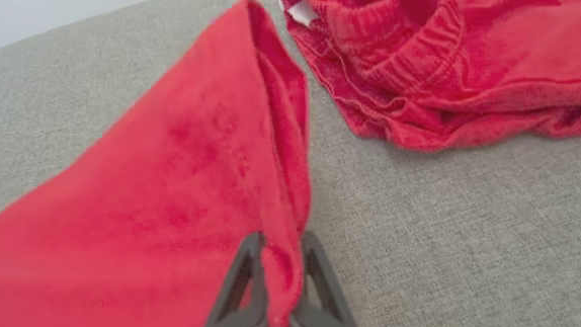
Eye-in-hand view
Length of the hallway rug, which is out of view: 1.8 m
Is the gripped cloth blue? No, it's red.
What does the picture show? A gripper holds a red cloth above a grey woven surface, with another red cloth item lying nearby.
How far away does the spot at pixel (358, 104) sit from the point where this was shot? approximately 20.9 cm
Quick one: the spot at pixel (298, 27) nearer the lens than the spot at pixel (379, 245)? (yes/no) no
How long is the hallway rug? 1.8 m
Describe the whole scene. A gripper with dark jaws is pinching a piece of red fabric and holding it up. Another crumpled red cloth item lies at the upper right on a grey woven surface. A pale area is visible in the top left corner.
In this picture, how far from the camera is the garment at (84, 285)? approximately 16.7 cm
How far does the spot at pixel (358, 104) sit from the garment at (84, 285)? approximately 12.6 cm
